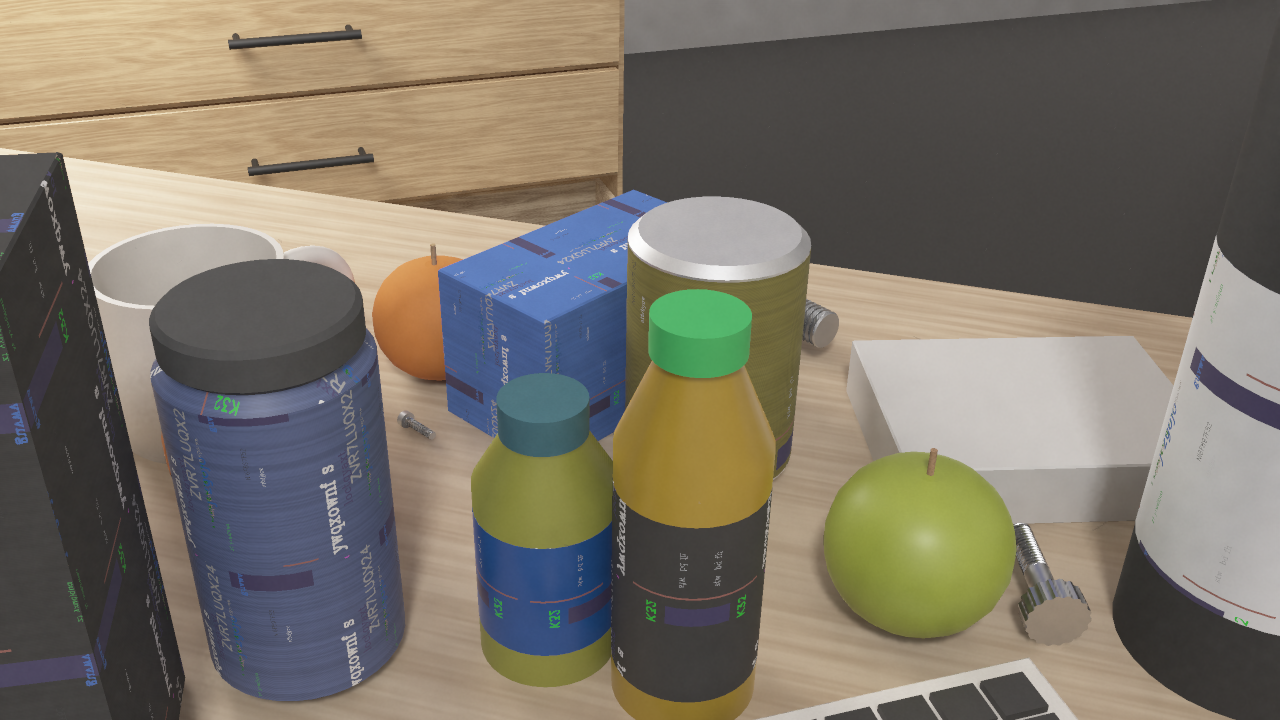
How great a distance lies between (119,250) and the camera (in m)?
0.551

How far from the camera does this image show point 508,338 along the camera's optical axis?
0.525 meters

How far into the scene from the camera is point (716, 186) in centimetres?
242.1

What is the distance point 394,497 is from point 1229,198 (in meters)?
0.337

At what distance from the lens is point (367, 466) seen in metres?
0.393

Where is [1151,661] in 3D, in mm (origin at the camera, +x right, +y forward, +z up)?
(182, 441, -107)

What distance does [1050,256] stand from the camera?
2.180 m

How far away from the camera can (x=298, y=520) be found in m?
0.381

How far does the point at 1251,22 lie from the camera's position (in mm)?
3502

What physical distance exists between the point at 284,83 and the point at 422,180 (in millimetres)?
208

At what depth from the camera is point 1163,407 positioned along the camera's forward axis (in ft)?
1.775

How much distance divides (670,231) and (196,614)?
0.232 metres

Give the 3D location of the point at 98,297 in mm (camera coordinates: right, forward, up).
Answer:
(-222, 509, 26)

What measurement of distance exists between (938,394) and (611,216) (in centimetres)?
17.4

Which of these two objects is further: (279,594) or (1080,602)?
(1080,602)

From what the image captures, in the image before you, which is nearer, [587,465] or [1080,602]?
[587,465]

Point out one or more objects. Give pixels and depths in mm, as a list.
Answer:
- bolt [409,421]: 564 mm
- box [1021,416]: 533 mm

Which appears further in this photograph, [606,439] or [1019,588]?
[606,439]
